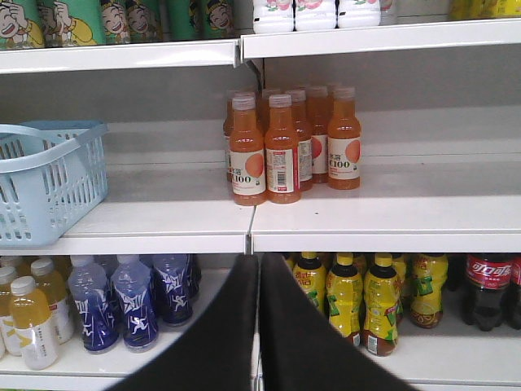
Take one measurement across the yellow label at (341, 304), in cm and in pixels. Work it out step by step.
Actual size ≈ 5.5 cm
Endpoints: (329, 304), (359, 305)
Apparent size = √((359 - 329)² + (305 - 304)²) = 30 px
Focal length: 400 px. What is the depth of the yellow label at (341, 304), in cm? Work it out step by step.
Distance = focal length × actual size / apparent size = 400 × 5.5 / 30 = 73.3 cm
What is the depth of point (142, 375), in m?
0.061
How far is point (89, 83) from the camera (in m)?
0.942
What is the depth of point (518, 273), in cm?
77.8
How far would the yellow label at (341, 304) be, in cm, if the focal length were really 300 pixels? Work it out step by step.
Distance = focal length × actual size / apparent size = 300 × 5.5 / 30 = 55.0 cm
